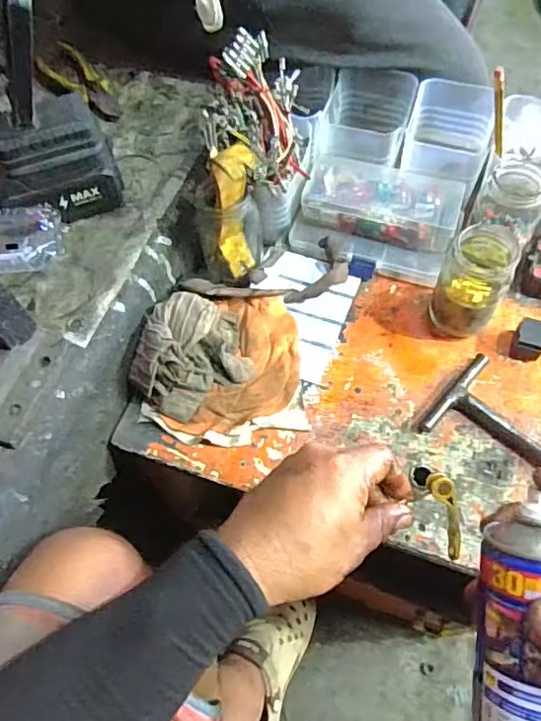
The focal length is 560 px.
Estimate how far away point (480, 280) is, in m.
0.495
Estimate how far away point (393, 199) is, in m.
0.577
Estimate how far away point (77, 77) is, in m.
0.634
